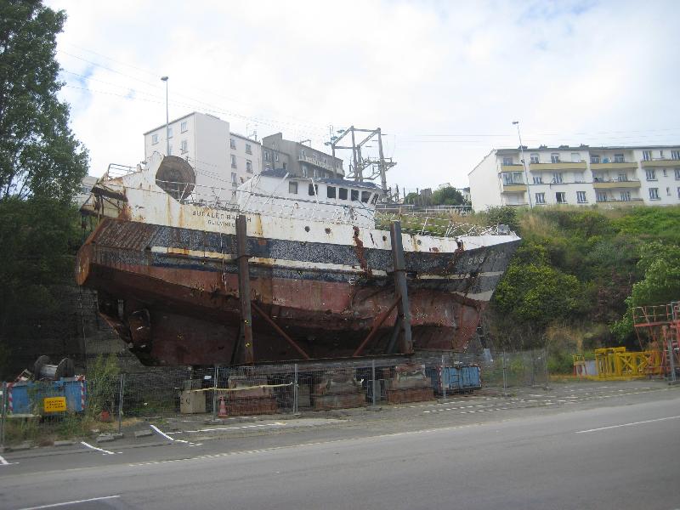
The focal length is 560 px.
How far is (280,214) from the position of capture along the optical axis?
1844 centimetres

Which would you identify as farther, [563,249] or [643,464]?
[563,249]

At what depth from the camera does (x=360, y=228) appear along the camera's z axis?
18.9m

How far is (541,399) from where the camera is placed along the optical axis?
1592 cm

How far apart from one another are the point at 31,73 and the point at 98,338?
32.2 ft

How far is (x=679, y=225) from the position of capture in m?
38.0

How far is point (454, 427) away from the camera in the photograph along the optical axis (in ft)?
34.6

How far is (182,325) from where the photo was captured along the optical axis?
1691cm

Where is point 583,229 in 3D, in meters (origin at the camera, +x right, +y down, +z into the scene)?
(16.15, -1.72, 37.25)

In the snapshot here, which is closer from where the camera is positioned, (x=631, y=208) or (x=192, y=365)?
(x=192, y=365)

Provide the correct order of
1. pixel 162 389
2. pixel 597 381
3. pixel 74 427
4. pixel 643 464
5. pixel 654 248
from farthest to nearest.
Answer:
pixel 654 248
pixel 597 381
pixel 162 389
pixel 74 427
pixel 643 464

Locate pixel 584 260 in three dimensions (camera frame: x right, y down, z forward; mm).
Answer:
(13976, 316, 32125)

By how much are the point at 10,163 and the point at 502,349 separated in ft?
73.2

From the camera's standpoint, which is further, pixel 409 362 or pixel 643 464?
pixel 409 362

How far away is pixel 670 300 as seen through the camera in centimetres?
2339

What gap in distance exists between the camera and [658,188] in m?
53.6

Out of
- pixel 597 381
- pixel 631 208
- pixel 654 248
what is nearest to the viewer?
pixel 597 381

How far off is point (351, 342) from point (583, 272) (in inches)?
726

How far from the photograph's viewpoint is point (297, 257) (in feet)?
57.8

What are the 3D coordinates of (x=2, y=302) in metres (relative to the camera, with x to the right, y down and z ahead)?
(-10.88, 1.52, 18.14)

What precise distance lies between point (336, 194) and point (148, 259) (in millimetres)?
7779

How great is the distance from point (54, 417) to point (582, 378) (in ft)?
64.8

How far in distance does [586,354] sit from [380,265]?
457 inches
